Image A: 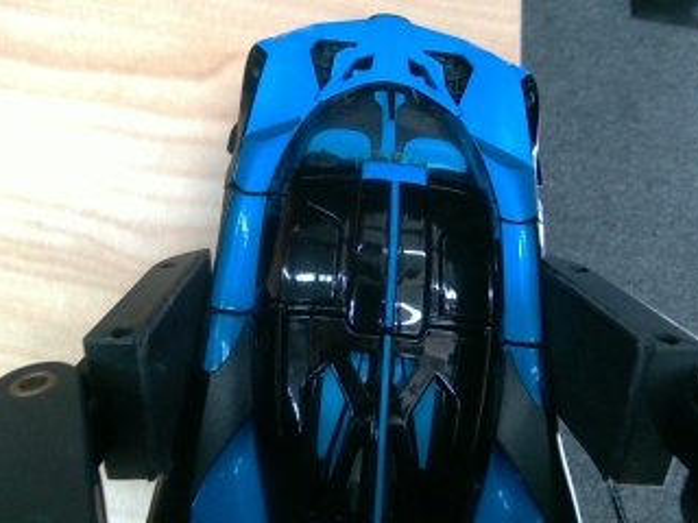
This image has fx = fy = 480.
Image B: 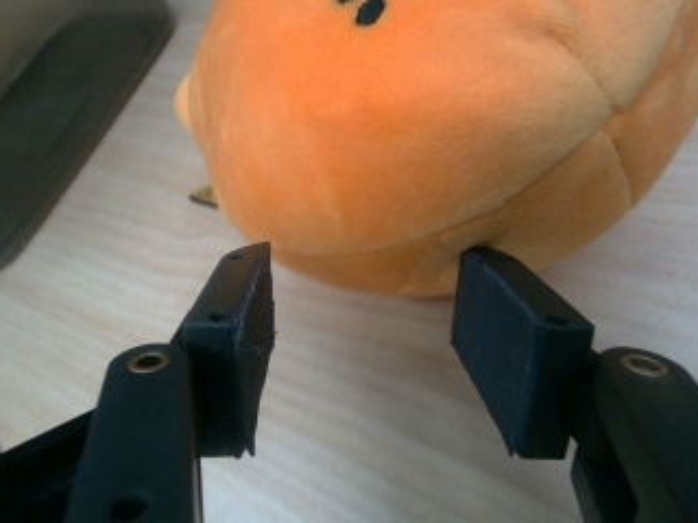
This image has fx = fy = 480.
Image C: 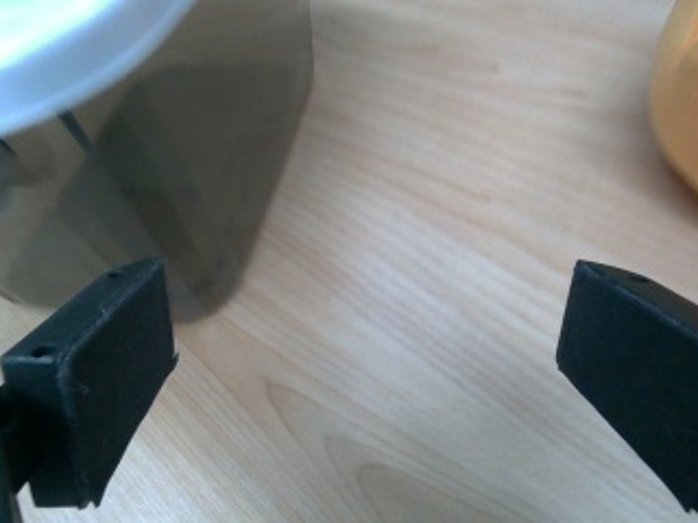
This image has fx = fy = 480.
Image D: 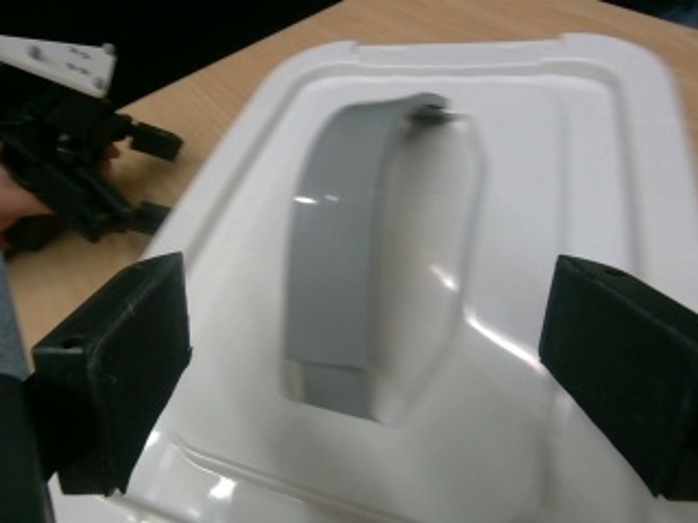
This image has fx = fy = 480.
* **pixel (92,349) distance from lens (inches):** 2.5
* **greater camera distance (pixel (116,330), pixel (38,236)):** pixel (38,236)
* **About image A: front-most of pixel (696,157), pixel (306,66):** pixel (306,66)
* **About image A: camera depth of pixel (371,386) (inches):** 3.1
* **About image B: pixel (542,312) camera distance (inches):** 2.9
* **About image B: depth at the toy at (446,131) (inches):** 3.6
